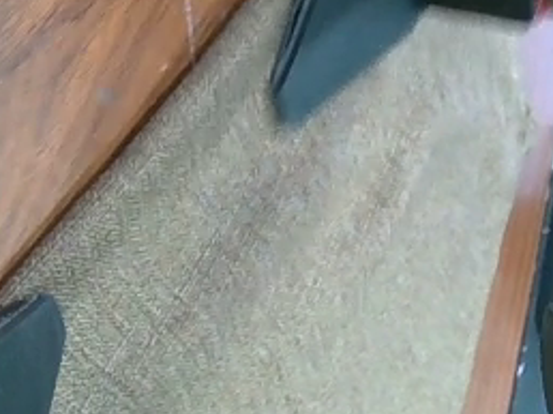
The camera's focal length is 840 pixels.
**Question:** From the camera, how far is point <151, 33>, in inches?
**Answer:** 7.3 inches

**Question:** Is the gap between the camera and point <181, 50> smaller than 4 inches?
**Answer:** No

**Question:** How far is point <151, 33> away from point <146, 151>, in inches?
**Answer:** 1.0 inches

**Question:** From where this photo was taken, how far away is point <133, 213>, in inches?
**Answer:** 7.1 inches

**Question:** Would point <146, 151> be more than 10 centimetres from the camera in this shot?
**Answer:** Yes

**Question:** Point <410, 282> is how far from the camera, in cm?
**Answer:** 32.9 centimetres

